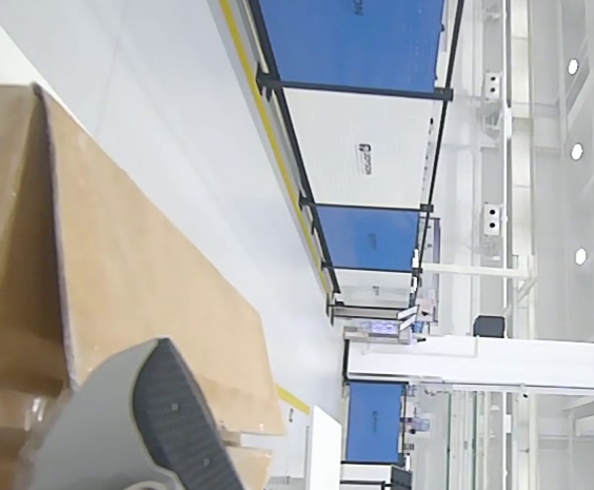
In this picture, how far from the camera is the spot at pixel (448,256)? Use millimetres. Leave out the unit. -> 6508
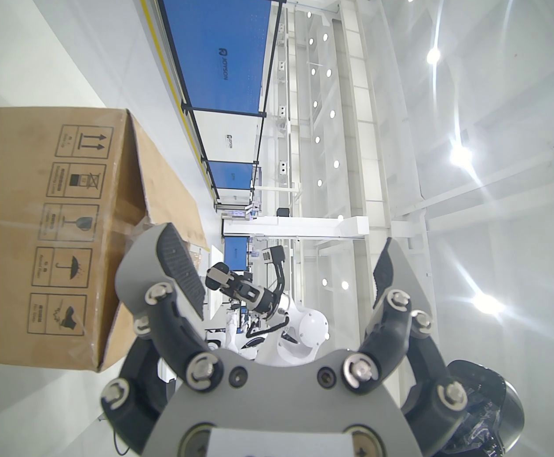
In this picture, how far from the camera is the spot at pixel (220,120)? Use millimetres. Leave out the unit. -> 3256
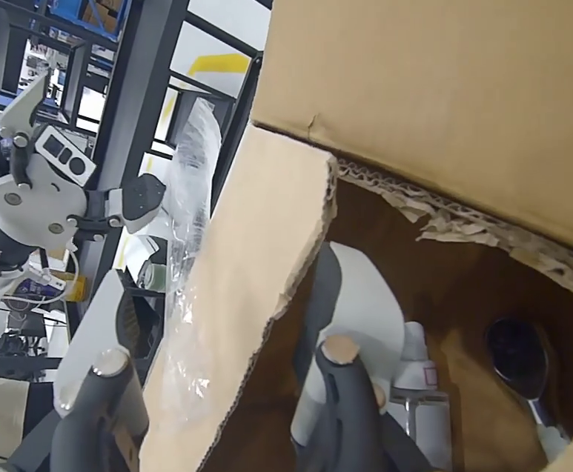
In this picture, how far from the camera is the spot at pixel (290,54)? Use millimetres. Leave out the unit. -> 137
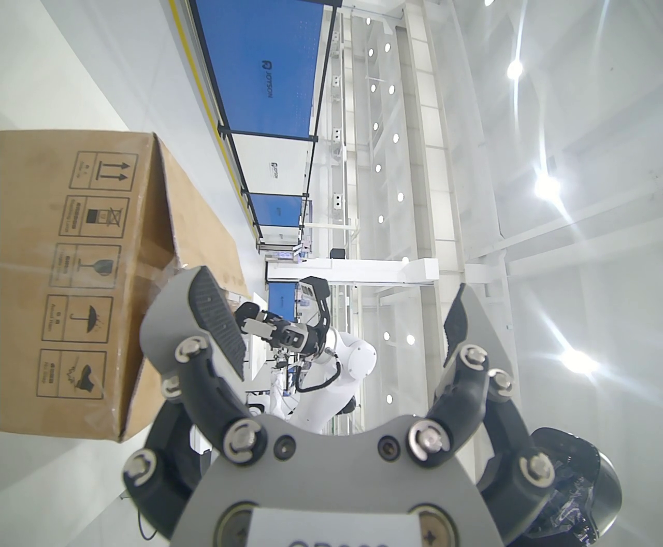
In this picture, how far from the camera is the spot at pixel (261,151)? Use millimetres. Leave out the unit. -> 3328
